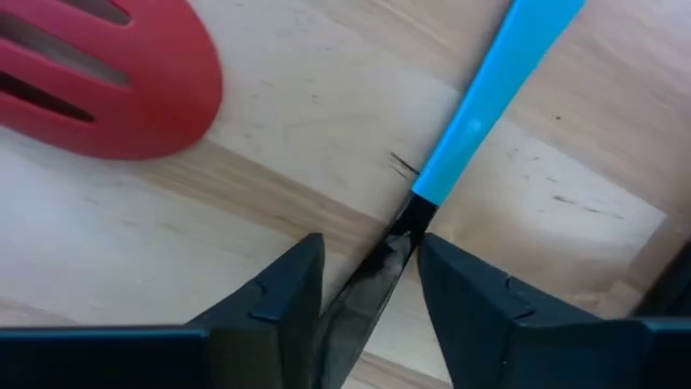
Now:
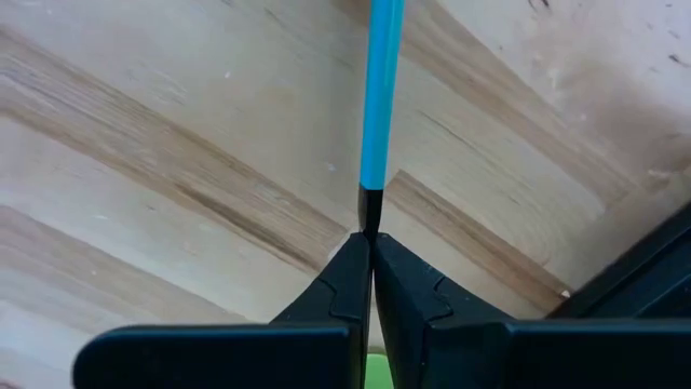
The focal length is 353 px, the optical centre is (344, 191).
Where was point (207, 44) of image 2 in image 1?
[58, 270]
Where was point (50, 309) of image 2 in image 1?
out of view
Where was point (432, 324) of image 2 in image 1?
on the gripper
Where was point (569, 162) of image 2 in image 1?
hidden
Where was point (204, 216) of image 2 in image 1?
out of view
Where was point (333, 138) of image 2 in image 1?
hidden
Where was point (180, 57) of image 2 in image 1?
[32, 286]
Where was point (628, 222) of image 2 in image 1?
hidden
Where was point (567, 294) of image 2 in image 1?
out of view
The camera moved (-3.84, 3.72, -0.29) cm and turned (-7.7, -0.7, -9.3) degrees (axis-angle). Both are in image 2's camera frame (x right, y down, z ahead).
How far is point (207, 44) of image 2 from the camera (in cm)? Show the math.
Match in image 1: (58, 270)
Lens distortion: small
Corrected for the turn = (58, 270) rotated by (7.7, 0.7, 9.3) degrees = (63, 176)
Shift in x = 63 - 207 = -144 px
Pixels from centre = 63 - 344 = -281 px
Depth = (focal length * move right - pixels from centre * move ahead) / shift = (353 * (-3.84) - (-281) * (-0.29)) / (-144) = (-1355.52 - 81.49) / (-144) = -1437.01 / (-144) = 10.0 cm
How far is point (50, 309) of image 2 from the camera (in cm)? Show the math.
Match in image 1: out of view, so can't triangulate
Depth by eye ≈ 13.7 cm
